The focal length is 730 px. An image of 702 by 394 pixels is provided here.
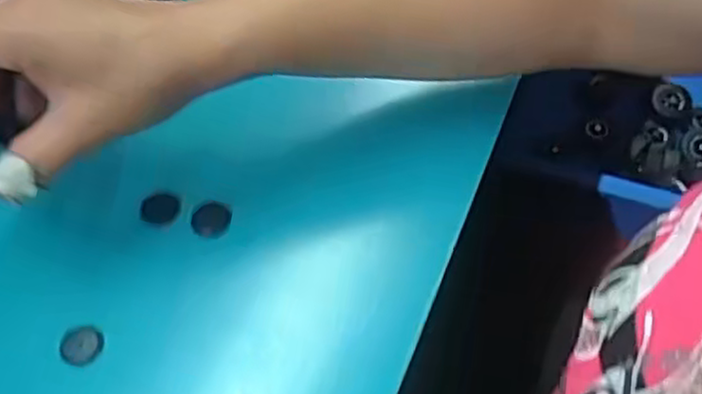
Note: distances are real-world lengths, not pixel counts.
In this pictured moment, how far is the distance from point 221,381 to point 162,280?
0.207 ft

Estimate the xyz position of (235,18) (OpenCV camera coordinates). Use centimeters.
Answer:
(-5.2, -8.0, 33.1)

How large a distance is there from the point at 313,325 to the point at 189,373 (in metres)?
0.064

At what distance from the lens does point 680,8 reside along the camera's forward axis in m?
0.314

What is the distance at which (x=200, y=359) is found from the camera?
1.186ft

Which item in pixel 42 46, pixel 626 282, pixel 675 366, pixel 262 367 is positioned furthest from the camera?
pixel 262 367

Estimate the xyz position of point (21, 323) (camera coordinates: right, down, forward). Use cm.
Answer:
(-16.7, 6.4, 37.2)

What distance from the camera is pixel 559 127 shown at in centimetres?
72.6

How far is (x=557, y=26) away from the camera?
0.345 m

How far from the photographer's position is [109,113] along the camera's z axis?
1.052 ft

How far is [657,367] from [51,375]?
0.908 ft

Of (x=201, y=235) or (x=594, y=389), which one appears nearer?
(x=594, y=389)

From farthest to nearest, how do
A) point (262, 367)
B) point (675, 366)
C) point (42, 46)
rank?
point (262, 367)
point (42, 46)
point (675, 366)

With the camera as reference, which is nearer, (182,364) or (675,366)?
(675,366)

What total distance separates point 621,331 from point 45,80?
0.844 ft

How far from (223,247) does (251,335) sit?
5.3cm

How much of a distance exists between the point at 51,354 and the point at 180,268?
7.4 cm

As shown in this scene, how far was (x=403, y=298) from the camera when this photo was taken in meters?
0.372

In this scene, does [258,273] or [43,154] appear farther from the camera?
[258,273]

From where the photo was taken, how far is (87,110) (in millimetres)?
318

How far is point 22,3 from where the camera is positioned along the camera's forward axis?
1.047 feet

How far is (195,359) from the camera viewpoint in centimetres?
36.2

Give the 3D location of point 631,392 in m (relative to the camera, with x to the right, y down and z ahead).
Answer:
(0.093, 0.065, 0.244)
